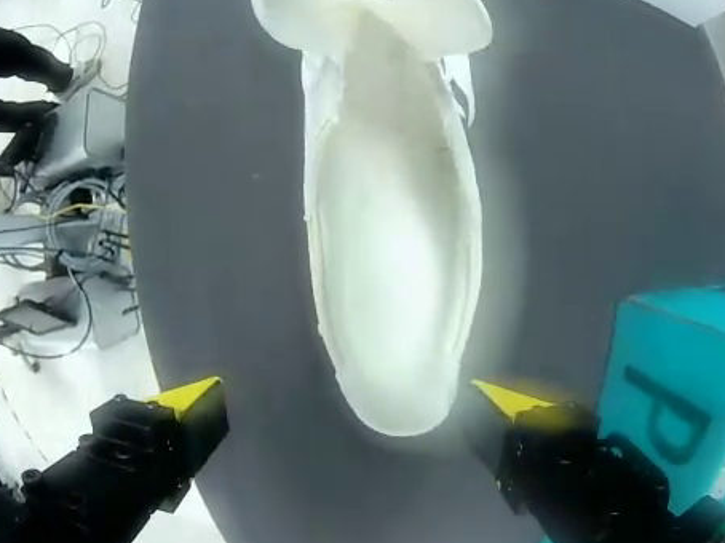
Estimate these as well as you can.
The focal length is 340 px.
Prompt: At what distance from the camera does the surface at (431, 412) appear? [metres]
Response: Depth: 0.125m.

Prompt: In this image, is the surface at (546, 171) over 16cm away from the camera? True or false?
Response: True

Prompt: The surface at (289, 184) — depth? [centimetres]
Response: The camera is 21.9cm from the surface at (289, 184).

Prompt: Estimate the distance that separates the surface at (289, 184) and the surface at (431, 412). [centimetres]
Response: It comes to 16.8cm.

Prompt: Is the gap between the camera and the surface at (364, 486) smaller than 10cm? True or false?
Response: False

